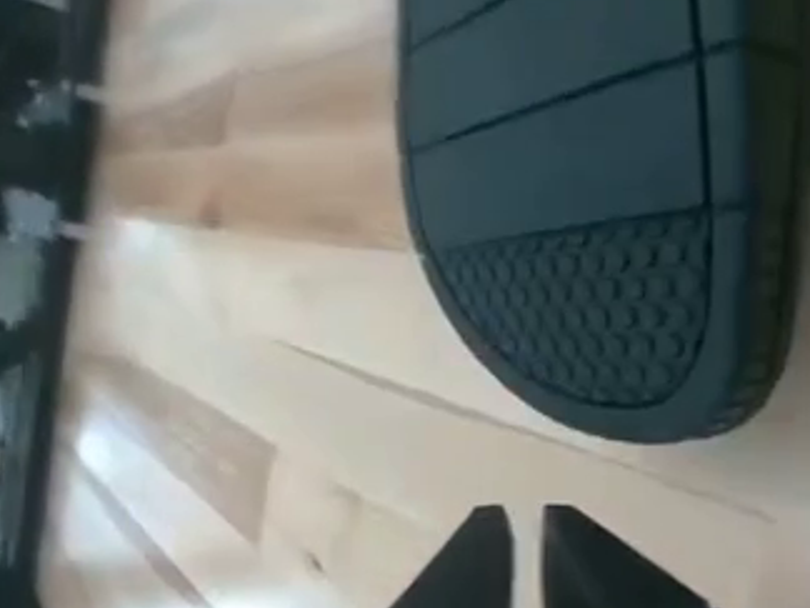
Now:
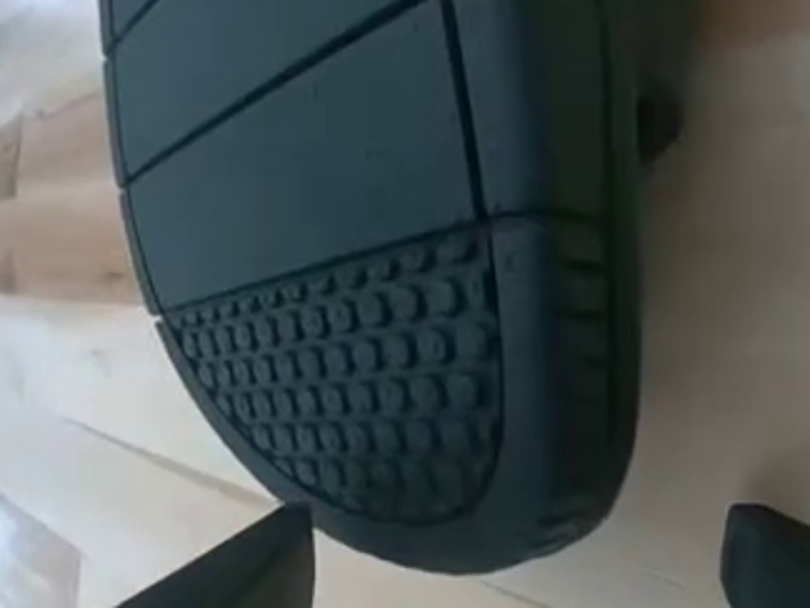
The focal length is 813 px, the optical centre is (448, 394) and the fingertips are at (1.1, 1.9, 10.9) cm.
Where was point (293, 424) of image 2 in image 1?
[536, 334]
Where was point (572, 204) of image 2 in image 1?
[770, 202]
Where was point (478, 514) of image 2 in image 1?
[675, 399]
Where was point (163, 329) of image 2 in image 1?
[427, 263]
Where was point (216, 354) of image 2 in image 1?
[476, 283]
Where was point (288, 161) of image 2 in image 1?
[557, 148]
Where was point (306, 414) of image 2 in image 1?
[549, 328]
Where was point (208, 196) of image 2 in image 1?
[487, 173]
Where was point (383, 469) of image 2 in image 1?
[606, 368]
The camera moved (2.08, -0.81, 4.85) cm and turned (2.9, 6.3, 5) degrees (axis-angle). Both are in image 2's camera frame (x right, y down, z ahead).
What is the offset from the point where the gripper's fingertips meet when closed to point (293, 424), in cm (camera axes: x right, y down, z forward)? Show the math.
In image 1: (536, 334)
Lens distortion: small
With the camera's turn undone = (536, 334) rotated by (-2.9, -6.3, -5) degrees = (443, 372)
Parallax in x = 443 − 293 = 150 px
Pixels from centre = 443 − 448 = -5 px
Depth = (focal length × move right − pixels from centre × move ahead) / parallax = (813 × 2.08 − (-5) × 4.85) / 150 = (1691.04 − (-24.25)) / 150 = 1715.29 / 150 = 11.4 cm
Right of the camera = (x − centre x) × depth / focal length = (293 − 448) × 11.4 / 813 = -2.2 cm
Down from the camera = (y − centre y) × depth / focal length = (424 − 394) × 11.4 / 813 = 0.4 cm
From the fingertips = (right, down, depth) − fingertips = (-2.2, 0.4, 11.4) − (1.1, 1.9, 10.9) = (-3.3, -1.5, 0.5) cm
If I closed now, would that point be between the fingertips? maybe
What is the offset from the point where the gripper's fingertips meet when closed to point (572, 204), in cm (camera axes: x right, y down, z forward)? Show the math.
In image 1: (770, 202)
Lens distortion: small
With the camera's turn undone = (770, 202) rotated by (-2.9, -6.3, -5) degrees = (653, 229)
Parallax in x = 653 − 572 = 81 px
Pixels from centre = 653 − 448 = 205 px
Depth = (focal length × move right − pixels from centre × move ahead) / parallax = (813 × 2.08 − 205 × 4.85) / 81 = (1691.04 − 994.25) / 81 = 696.79 / 81 = 8.6 cm
Right of the camera = (x − centre x) × depth / focal length = (572 − 448) × 8.6 / 813 = 1.3 cm
Down from the camera = (y − centre y) × depth / focal length = (204 − 394) × 8.6 / 813 = -2.0 cm
From the fingertips = (right, down, depth) − fingertips = (1.3, -2.0, 8.6) − (1.1, 1.9, 10.9) = (0.2, -3.9, -2.3) cm
If I closed now, would that point be between the fingertips? no
